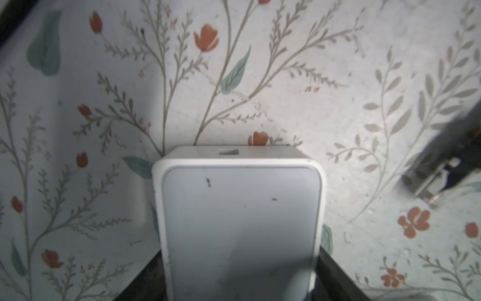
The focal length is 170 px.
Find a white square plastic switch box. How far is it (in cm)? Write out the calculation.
Position in the image: (239, 221)
Edge pixels: (158, 224), (323, 222)
Apparent size = √((323 - 158)² + (224 - 222)²) = 165 px
Physical size ≈ 7.0 cm
Depth = focal length × physical size / apparent size = 170 × 7.0 / 165 = 7.2 cm
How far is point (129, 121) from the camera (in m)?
0.092
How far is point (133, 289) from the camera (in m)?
0.061
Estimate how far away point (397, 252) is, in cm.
9.6
